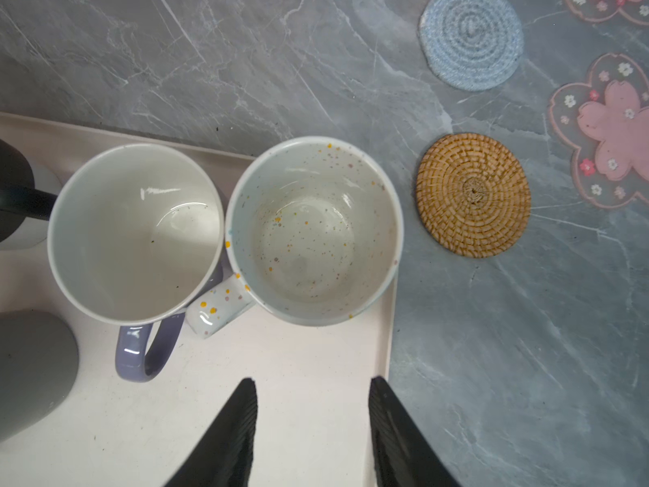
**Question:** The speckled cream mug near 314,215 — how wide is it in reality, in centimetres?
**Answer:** 8.6 cm.

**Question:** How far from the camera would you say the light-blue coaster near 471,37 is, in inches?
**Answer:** 10.5 in.

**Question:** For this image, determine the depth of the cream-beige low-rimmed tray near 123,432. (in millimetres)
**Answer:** 203 mm.

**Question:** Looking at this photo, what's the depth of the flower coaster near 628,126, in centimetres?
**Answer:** 26.8 cm.

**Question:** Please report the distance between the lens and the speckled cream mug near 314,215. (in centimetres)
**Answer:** 22.5 cm.

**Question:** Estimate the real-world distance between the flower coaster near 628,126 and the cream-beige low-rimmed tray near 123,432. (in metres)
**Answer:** 0.514 m.

